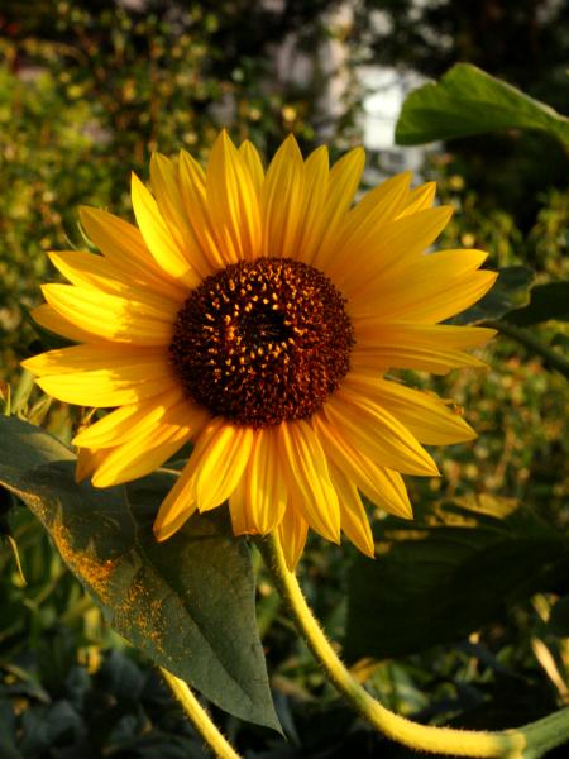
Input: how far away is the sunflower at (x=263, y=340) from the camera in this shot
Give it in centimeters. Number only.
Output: 53.7
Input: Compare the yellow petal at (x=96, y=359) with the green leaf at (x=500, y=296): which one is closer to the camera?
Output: yellow petal
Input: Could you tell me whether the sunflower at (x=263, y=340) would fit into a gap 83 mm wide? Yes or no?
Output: No.
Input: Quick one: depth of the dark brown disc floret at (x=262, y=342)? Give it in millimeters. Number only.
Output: 535
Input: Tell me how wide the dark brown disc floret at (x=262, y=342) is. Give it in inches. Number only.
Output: 2.3
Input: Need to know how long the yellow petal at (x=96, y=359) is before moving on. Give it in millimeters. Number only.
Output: 45
